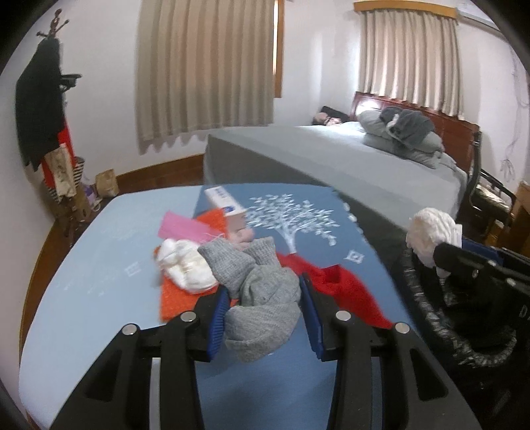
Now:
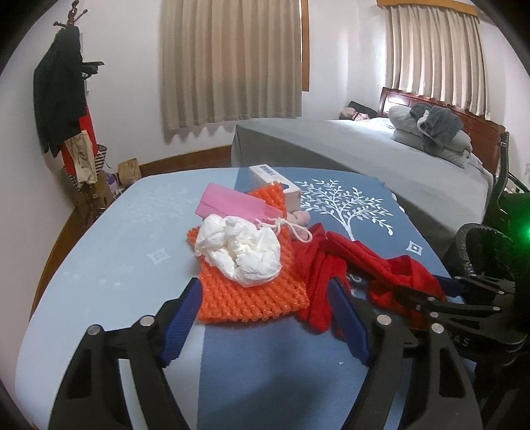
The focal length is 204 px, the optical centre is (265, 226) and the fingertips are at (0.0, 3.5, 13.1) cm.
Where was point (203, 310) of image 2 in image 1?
[163, 312]
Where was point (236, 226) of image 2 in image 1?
[184, 248]
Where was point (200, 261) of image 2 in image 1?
[162, 274]
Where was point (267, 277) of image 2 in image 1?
[206, 287]
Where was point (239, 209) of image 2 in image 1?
[189, 232]
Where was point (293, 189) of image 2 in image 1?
[237, 211]
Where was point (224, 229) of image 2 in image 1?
[176, 250]
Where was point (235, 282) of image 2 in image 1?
[184, 291]
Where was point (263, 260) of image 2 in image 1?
[204, 274]
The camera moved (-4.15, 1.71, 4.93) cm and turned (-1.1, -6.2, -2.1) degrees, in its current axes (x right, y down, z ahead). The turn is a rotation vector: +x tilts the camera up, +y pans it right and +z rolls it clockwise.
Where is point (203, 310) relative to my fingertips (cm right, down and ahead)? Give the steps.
Same point in image 1: (163, 312)
Lens distortion: too large to triangulate
Depth by eye ≈ 14.9 cm
Right of the camera ≈ -5.0 cm
Down from the camera ≈ 6.8 cm
From the fingertips = (right, down, depth) − fingertips = (-5.0, 6.8, 14.9) − (0.0, 3.5, 13.1) = (-5.0, 3.3, 1.8) cm
Between the fingers? no
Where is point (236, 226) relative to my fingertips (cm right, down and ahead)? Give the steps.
Same point in image 1: (184, 248)
Lens distortion: too large to triangulate
Depth by eye ≈ 16.6 cm
Right of the camera = (x − centre x) × depth / focal length = (236 − 265) × 16.6 / 204 = -2.4 cm
Down from the camera = (y − centre y) × depth / focal length = (226 − 226) × 16.6 / 204 = 0.0 cm
From the fingertips = (right, down, depth) − fingertips = (-2.4, 0.0, 16.6) − (0.0, 3.5, 13.1) = (-2.4, -3.5, 3.5) cm
Between the fingers? no
